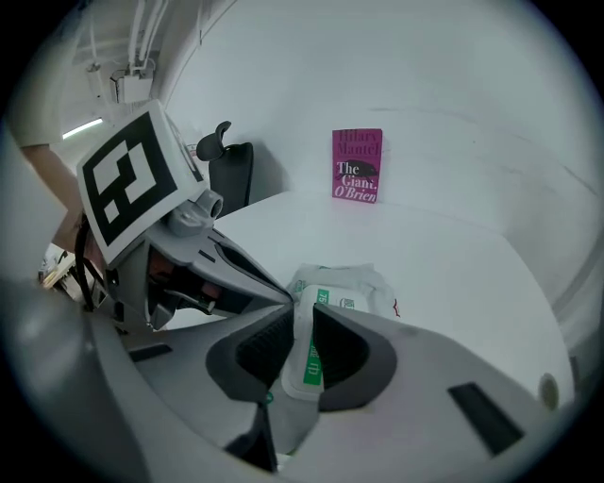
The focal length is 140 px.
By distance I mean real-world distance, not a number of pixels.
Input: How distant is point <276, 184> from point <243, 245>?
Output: 19.7 inches
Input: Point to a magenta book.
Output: <358, 165>
